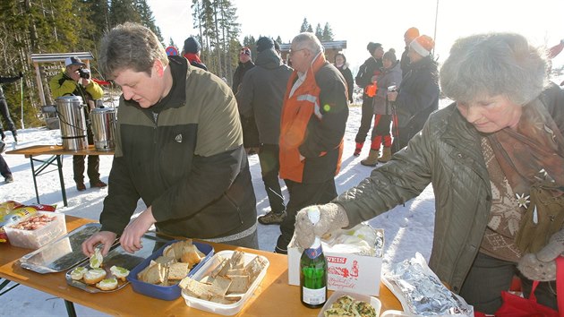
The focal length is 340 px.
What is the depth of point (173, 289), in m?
1.54
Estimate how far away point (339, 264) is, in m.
1.40
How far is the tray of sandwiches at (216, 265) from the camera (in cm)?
145.2
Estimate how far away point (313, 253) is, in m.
1.33
